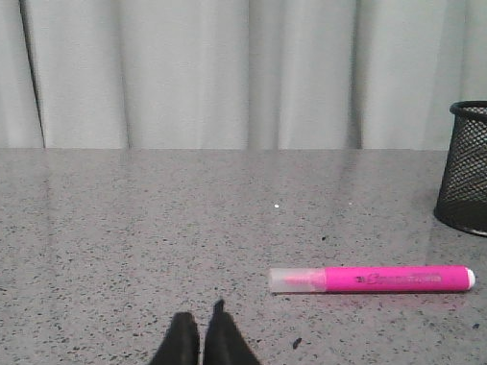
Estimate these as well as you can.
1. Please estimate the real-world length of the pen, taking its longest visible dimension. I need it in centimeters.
13
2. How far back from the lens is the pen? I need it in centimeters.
30
